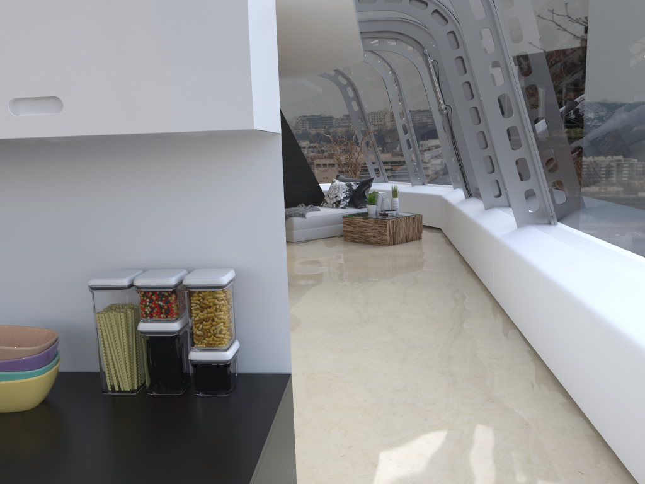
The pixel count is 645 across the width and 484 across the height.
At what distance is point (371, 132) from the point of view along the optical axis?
39.1 feet

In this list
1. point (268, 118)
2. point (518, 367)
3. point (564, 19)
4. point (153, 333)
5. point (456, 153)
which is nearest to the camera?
point (268, 118)

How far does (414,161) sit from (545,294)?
7622 mm

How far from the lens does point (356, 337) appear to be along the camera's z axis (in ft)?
14.5

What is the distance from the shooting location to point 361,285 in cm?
611

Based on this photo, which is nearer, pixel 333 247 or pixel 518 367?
pixel 518 367

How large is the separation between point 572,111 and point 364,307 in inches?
97.4

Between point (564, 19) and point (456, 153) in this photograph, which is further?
point (456, 153)

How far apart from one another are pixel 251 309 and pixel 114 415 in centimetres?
44

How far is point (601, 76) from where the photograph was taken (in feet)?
10.3

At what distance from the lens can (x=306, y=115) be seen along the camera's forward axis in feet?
38.7

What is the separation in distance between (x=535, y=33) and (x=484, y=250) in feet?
7.64

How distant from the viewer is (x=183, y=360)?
1.47 metres

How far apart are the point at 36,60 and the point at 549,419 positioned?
2.92 m

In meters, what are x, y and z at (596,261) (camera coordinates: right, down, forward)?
(1.71, 0.12, 3.49)

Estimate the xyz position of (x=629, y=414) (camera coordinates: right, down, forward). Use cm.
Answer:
(132, 74, 241)

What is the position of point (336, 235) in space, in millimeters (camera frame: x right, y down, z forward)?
(240, -112, 9441)

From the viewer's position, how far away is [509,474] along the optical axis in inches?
99.3

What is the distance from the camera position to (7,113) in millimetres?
1187

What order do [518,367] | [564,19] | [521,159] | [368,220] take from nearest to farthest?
1. [564,19]
2. [518,367]
3. [521,159]
4. [368,220]

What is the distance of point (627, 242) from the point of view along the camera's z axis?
353cm

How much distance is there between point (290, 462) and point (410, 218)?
292 inches

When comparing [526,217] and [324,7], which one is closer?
[526,217]
